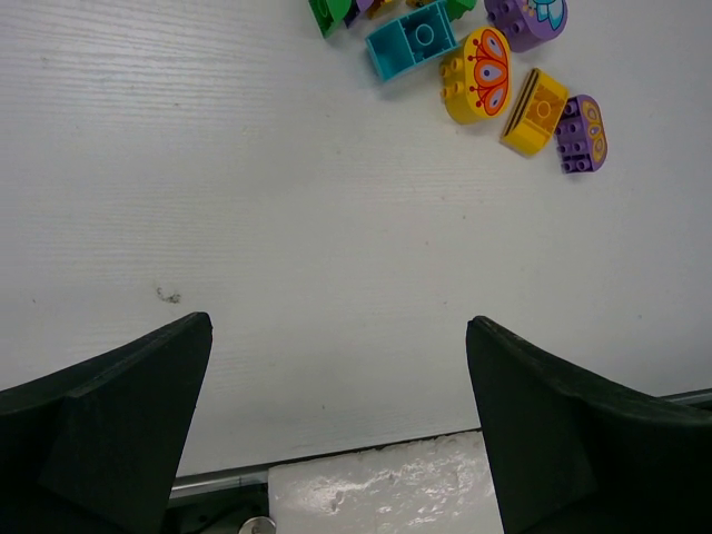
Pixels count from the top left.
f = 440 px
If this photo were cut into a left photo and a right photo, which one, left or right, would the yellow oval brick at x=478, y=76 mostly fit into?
right

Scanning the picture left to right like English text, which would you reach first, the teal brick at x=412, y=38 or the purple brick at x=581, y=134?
the teal brick

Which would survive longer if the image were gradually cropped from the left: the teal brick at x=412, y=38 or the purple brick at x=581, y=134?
the purple brick

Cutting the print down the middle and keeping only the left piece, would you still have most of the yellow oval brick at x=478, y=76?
no

